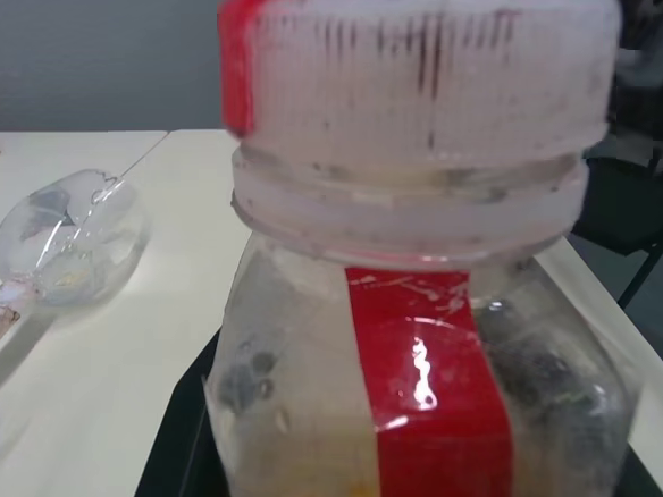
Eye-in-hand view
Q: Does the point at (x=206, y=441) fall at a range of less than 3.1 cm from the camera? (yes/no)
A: no
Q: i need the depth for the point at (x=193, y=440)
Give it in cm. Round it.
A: about 6 cm
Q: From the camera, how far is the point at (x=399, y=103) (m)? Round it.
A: about 0.05 m
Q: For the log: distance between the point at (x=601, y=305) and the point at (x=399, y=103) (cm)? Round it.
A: about 29 cm
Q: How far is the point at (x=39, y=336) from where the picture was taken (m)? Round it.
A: about 0.26 m
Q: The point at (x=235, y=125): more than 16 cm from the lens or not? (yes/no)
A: no
